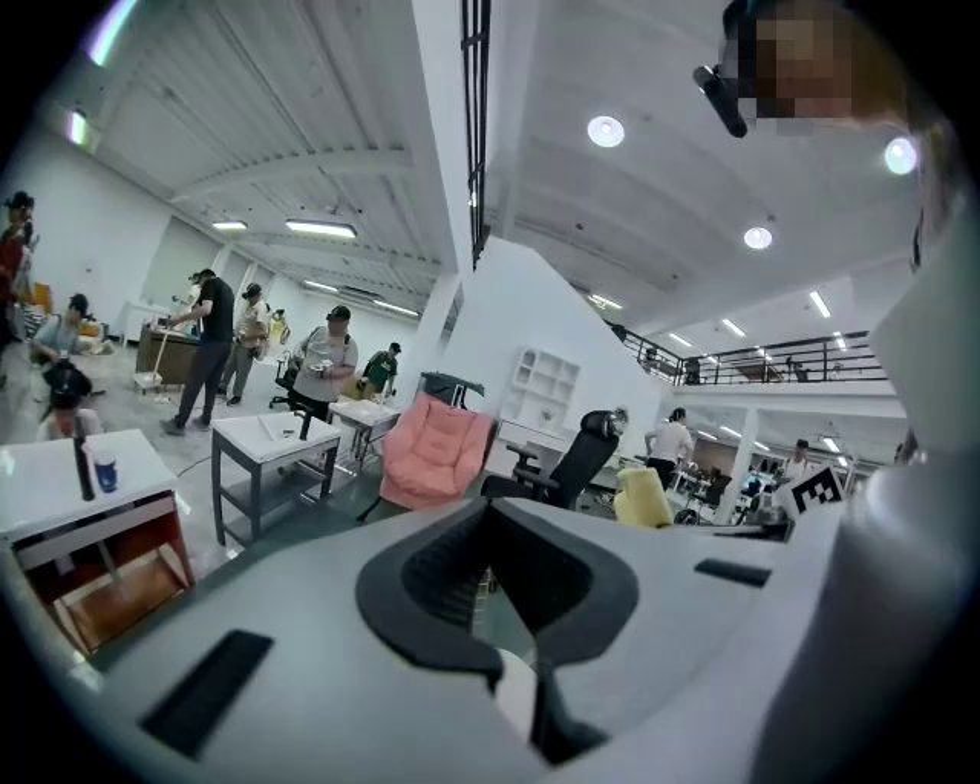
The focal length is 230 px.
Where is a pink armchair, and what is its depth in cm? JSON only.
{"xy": [432, 449], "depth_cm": 166.2}
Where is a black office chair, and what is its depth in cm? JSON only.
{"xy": [576, 458], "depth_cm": 138.7}
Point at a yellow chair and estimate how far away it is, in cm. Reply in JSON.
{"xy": [643, 499], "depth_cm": 19.3}
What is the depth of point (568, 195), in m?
4.252
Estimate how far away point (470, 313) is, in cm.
356.5
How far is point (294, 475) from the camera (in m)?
1.165
